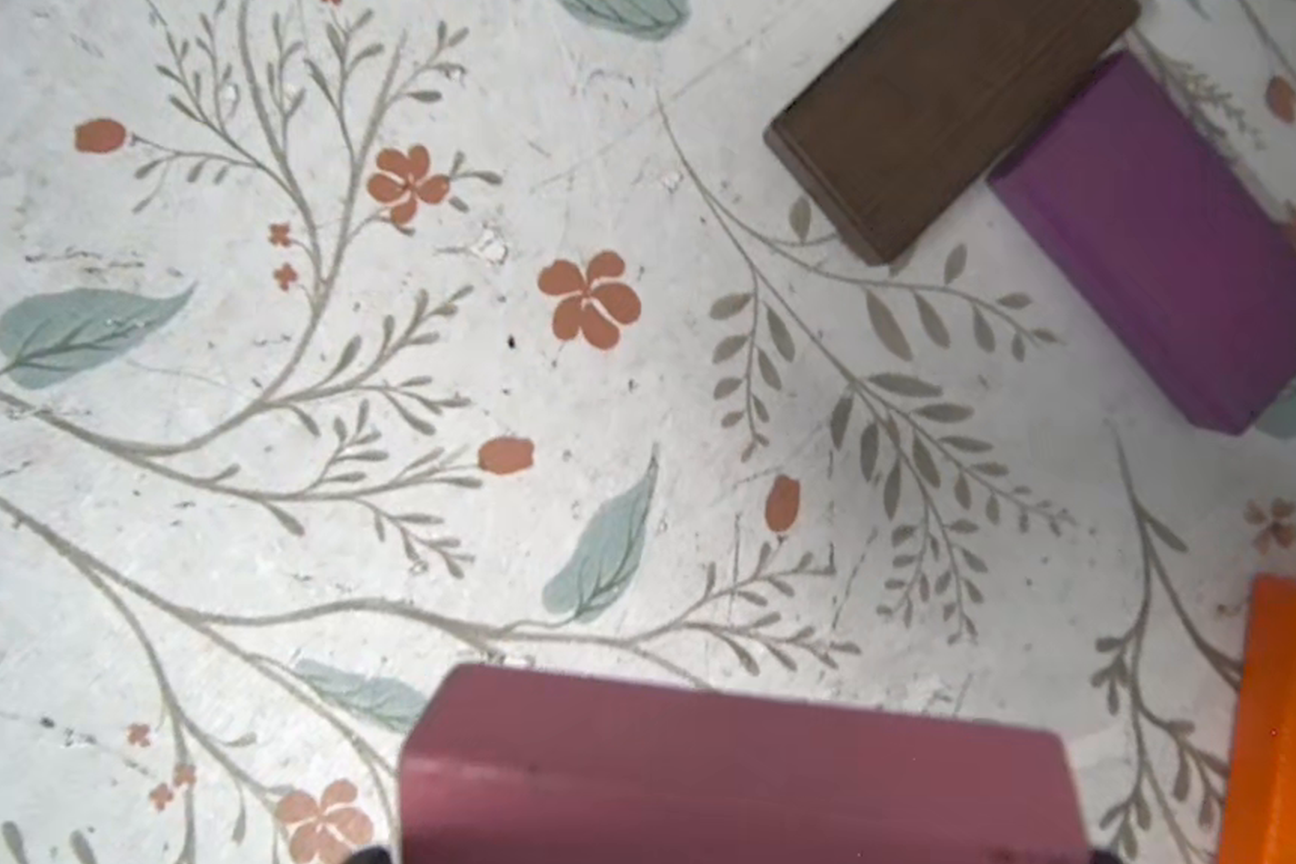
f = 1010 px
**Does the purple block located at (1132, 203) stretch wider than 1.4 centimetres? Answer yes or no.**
yes

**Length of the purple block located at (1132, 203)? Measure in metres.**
roughly 0.060 metres

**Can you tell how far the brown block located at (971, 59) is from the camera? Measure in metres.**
roughly 0.167 metres

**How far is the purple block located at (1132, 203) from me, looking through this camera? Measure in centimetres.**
roughly 17.1 centimetres

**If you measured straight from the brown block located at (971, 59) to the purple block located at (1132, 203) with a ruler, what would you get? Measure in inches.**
roughly 1.4 inches

